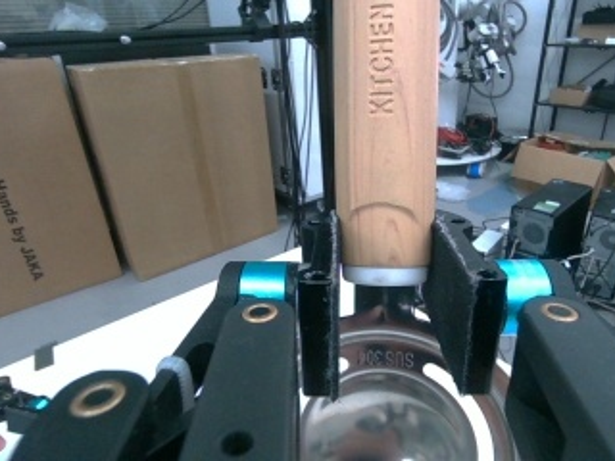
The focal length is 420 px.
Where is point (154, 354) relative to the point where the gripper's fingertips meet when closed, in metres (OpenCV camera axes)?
(-0.214, 0.154, 0.445)

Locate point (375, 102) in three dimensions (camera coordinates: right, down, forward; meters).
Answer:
(0.016, -0.030, 0.095)

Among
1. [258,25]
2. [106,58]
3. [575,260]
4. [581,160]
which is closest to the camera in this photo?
[258,25]

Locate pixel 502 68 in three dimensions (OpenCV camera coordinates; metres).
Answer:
(1.368, -1.139, 2.815)

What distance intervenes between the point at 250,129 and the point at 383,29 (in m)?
2.013

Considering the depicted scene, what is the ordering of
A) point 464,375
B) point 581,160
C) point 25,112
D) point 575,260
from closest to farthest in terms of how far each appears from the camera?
point 464,375 → point 575,260 → point 25,112 → point 581,160

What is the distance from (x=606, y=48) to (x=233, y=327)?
3233 millimetres

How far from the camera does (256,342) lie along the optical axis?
6.0 centimetres

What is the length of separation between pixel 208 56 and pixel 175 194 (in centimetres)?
66.7

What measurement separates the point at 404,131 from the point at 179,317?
0.590m

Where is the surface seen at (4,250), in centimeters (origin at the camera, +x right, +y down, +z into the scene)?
(-115.9, 7.8, 169.1)

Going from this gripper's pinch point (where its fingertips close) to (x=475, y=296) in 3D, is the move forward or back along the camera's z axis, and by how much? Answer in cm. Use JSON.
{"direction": "back", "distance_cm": 3.8}

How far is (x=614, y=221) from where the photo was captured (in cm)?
138.4

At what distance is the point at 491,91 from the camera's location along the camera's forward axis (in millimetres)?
3090

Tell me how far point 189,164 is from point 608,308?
1.776 metres

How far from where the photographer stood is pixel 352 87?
9.6 cm

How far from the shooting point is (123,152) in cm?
173.2

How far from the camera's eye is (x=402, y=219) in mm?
101

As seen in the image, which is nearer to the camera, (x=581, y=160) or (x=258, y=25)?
(x=258, y=25)

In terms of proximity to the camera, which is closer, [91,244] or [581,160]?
[91,244]

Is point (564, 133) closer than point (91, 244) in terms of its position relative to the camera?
No

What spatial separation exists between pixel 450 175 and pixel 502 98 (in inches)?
32.04

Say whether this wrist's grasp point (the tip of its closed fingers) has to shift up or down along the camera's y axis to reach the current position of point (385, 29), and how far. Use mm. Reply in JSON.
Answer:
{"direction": "up", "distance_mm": 51}

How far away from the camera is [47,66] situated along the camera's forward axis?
1.583m

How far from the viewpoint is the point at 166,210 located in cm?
191.4

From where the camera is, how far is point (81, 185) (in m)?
1.770

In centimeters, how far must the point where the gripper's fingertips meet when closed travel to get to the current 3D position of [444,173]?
292.0
